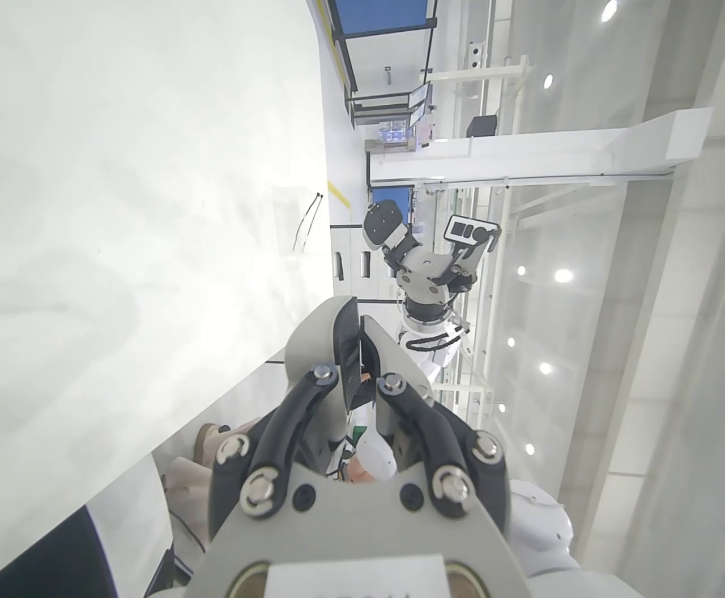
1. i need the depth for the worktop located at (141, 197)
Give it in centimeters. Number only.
17.2
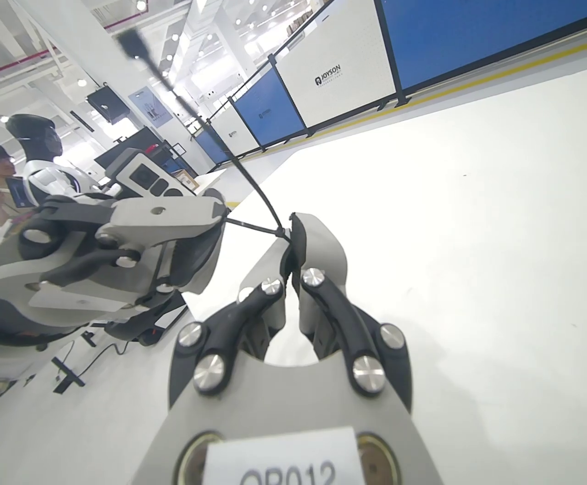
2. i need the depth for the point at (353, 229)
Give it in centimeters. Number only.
30.8
